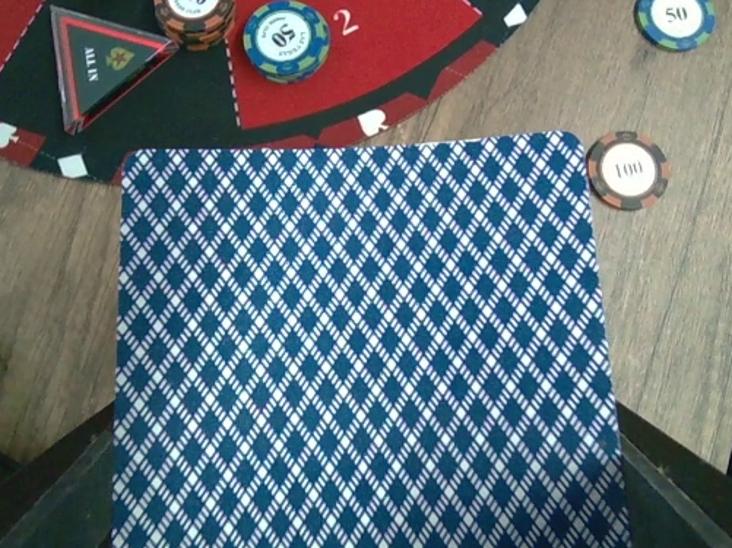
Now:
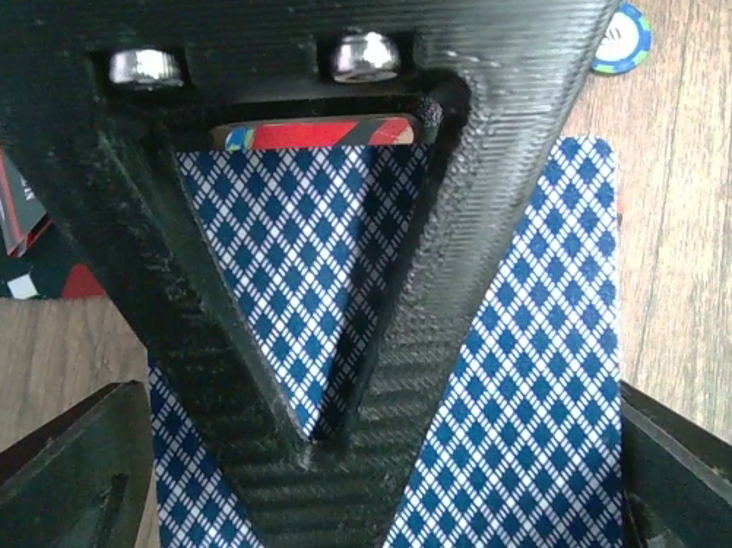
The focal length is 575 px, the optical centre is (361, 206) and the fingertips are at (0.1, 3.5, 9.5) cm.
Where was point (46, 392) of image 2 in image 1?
[83, 271]
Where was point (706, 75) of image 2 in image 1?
out of view
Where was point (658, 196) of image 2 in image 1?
[701, 168]
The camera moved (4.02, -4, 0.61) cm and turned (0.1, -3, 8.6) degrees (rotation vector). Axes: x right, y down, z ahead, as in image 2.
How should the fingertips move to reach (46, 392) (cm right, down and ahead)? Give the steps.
In image 1: (83, 271)
Lens distortion: small
With the camera's turn undone = (83, 271) rotated by (-0.1, 3, -8.6) degrees = (132, 308)
Shift in x = 132 - 46 = 86 px
Pixels from centre = 132 - 361 = -229 px
Depth = (focal length · move right - pixels from centre · move ahead) / shift = (575 · 4.02 - (-229) · 0.61) / 86 = (2311.5 - (-139.69)) / 86 = 2451.19 / 86 = 28.5 cm
Right of the camera ≈ -15.8 cm
Down from the camera ≈ 9.3 cm
Offset = (right, down, depth) - fingertips = (-15.8, 9.3, 28.5) - (0.1, 3.5, 9.5) = (-15.9, 5.8, 19.0) cm
If I closed now, would that point be between the fingertips? no
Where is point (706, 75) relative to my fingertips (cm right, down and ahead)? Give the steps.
In image 1: out of view, so can't triangulate
Depth ≈ 27.8 cm
Right of the camera ≈ 16.9 cm
Down from the camera ≈ -6.4 cm
Offset = (right, down, depth) - fingertips = (16.9, -6.4, 27.8) - (0.1, 3.5, 9.5) = (16.8, -9.9, 18.3) cm
If I closed now, would that point be between the fingertips? no
